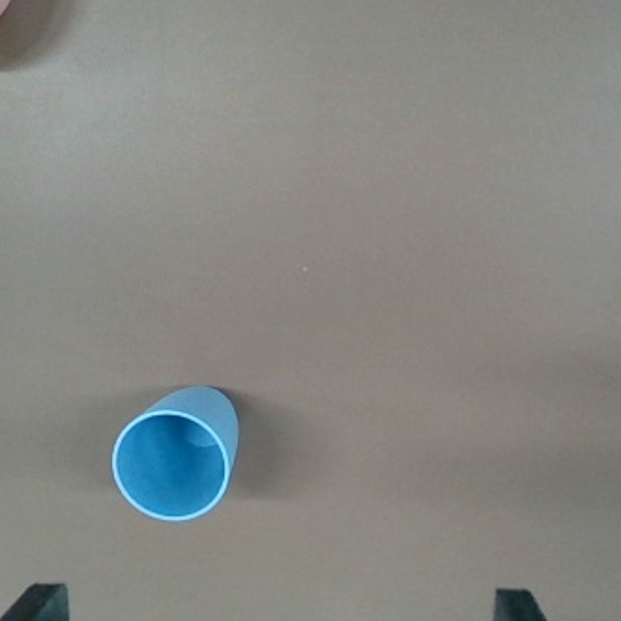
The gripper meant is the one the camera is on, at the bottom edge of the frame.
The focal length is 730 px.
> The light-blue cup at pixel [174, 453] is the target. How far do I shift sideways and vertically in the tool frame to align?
left by 11 centimeters, down by 7 centimeters
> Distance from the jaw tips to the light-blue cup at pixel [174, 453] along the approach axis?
39 centimeters
